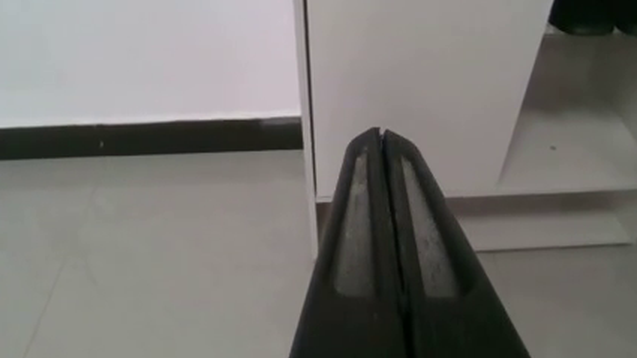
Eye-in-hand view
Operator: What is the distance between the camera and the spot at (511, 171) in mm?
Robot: 535 mm
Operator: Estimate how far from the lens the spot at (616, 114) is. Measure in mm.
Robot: 583 mm
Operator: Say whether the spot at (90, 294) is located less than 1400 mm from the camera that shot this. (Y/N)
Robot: Y
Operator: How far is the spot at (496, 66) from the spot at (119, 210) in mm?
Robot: 503 mm
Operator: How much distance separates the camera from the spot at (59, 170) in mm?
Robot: 711 mm
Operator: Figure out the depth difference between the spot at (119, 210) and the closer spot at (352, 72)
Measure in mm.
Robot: 249 mm
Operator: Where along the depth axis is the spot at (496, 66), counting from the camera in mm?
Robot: 411 mm
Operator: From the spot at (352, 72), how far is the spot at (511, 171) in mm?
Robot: 239 mm
